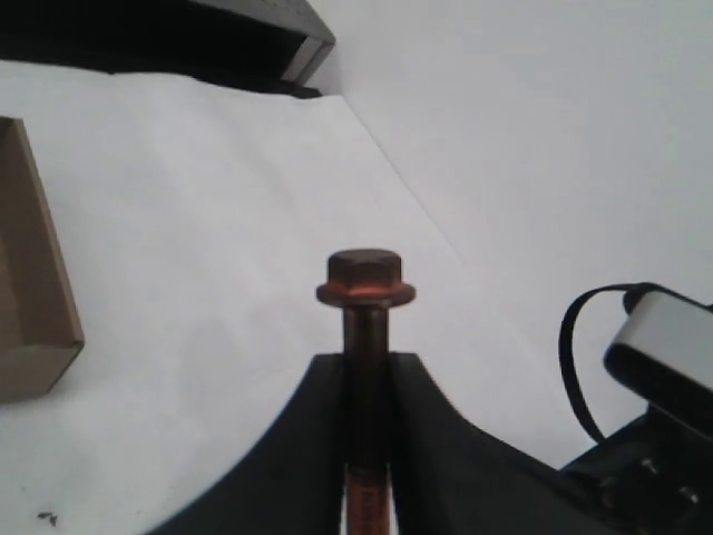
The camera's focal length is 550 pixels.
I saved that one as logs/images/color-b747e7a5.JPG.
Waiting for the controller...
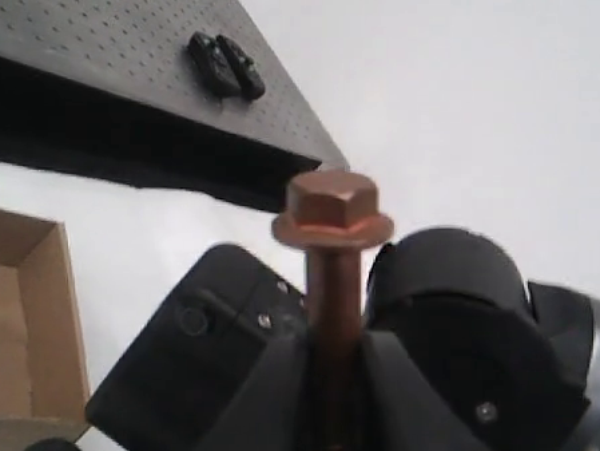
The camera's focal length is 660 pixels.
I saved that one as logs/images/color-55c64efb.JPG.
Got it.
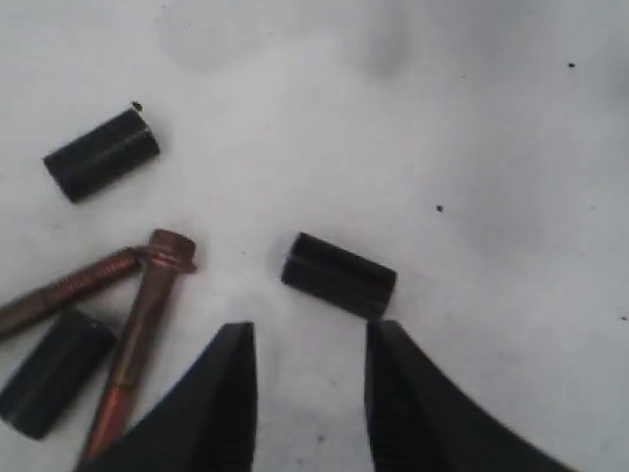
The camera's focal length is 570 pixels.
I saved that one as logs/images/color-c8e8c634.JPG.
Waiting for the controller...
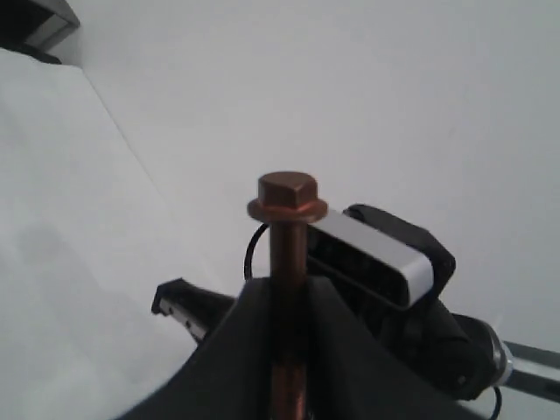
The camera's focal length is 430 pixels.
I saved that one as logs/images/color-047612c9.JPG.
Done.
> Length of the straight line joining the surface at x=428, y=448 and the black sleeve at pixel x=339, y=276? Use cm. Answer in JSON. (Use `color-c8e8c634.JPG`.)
{"answer_cm": 10.6}
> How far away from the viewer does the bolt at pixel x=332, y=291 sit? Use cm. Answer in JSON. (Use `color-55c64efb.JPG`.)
{"answer_cm": 10.2}
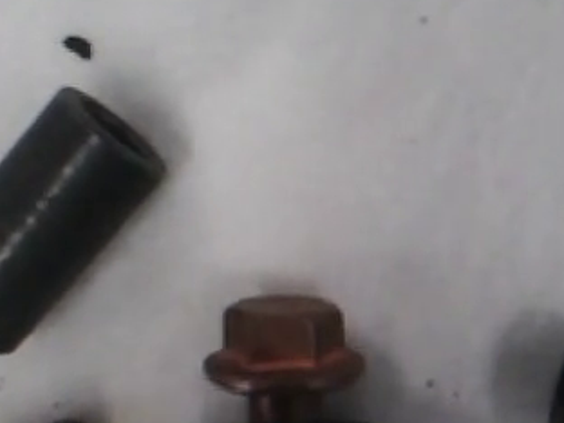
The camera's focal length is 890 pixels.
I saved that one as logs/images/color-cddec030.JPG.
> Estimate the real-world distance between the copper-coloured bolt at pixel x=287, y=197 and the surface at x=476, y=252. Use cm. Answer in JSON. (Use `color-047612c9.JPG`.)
{"answer_cm": 66.8}
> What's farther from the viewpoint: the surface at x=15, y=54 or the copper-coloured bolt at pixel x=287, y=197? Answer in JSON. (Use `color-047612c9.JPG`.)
{"answer": "surface at x=15, y=54"}
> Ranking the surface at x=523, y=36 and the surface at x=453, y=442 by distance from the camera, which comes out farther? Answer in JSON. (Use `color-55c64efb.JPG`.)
{"answer": "surface at x=523, y=36"}
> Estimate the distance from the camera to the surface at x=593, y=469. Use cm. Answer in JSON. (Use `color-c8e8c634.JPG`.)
{"answer_cm": 18.4}
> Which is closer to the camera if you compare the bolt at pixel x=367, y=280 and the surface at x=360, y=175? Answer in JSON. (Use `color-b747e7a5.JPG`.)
{"answer": "bolt at pixel x=367, y=280"}
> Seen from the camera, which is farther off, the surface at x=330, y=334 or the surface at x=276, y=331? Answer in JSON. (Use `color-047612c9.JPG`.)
{"answer": "surface at x=276, y=331"}
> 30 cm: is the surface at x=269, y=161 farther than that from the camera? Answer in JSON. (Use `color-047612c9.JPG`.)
{"answer": true}
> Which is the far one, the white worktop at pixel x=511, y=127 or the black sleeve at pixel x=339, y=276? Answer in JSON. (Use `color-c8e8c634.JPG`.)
{"answer": "white worktop"}
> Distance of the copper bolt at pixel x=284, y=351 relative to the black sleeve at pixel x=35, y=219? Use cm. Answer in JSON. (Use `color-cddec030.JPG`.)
{"answer_cm": 3.3}
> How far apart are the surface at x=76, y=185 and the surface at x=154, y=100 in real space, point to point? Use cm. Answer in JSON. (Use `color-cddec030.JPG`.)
{"answer_cm": 1.9}
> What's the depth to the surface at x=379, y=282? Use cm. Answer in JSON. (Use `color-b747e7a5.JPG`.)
{"answer_cm": 10.4}
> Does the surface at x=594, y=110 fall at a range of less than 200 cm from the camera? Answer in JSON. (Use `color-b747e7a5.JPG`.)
{"answer": true}
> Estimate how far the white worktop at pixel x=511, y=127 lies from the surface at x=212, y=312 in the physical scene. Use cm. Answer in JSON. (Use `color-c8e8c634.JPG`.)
{"answer_cm": 13.0}
